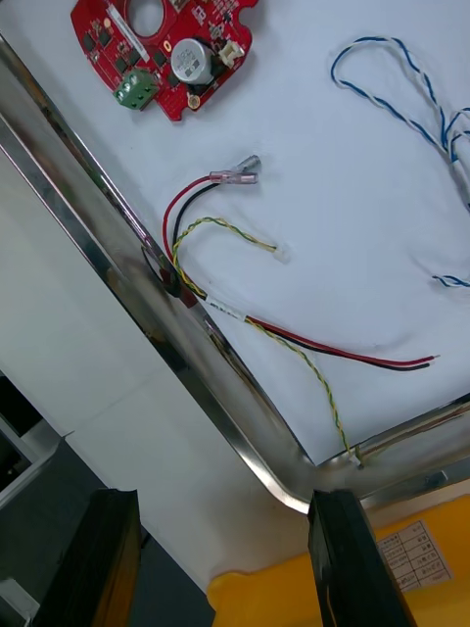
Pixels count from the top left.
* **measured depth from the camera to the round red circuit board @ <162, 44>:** 17.3 cm
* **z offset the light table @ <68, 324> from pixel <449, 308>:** 5.3 cm
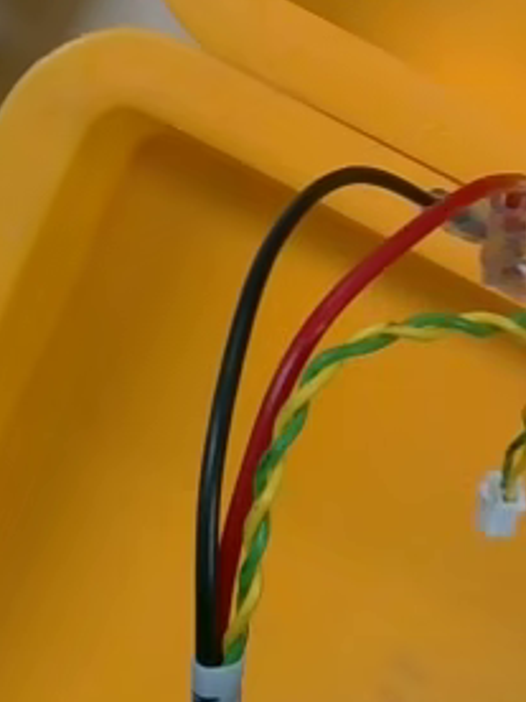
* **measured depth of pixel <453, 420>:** 26.7 cm
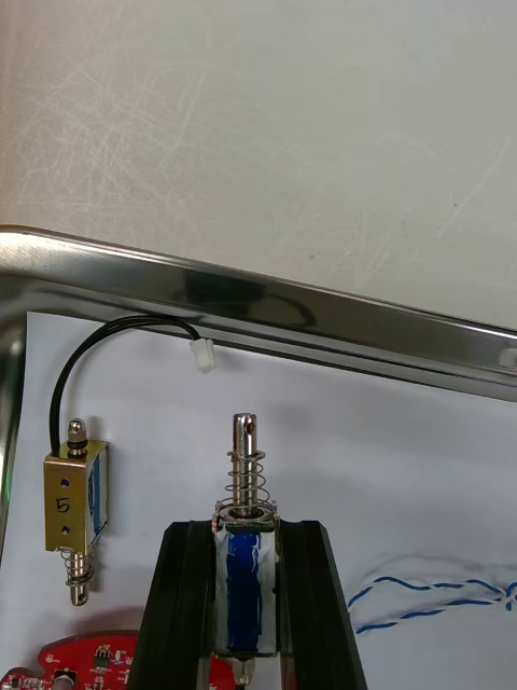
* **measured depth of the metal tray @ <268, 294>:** 10.5 cm
